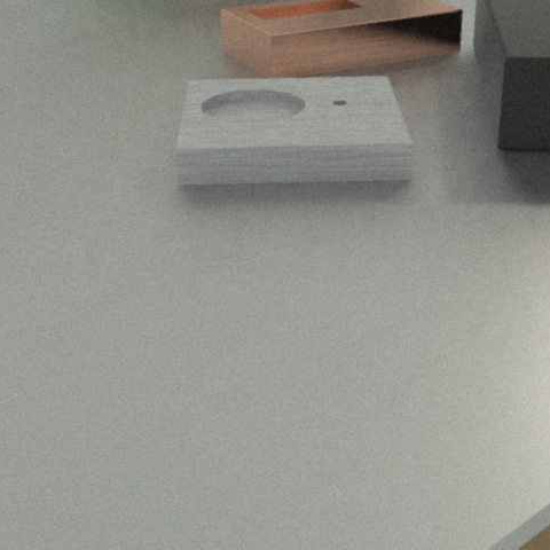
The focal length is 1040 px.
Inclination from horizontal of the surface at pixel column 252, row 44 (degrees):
90
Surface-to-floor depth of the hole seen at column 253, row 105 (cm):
0.4
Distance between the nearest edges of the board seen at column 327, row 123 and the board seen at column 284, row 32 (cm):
3.7
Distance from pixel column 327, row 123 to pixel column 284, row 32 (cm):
9.2
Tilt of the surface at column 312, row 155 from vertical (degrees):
0
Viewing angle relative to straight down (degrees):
63
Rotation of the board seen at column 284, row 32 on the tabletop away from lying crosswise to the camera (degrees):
25
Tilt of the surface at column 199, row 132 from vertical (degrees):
90
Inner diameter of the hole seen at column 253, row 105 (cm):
3.5
